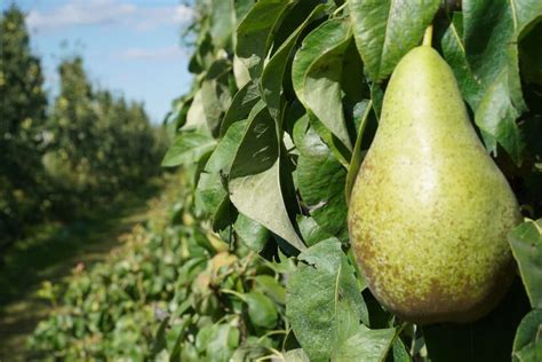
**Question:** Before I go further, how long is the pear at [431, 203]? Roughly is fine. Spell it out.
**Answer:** Ten centimetres.

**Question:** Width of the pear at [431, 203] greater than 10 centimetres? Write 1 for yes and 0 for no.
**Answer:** 0

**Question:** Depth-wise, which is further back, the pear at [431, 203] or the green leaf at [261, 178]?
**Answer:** The green leaf.

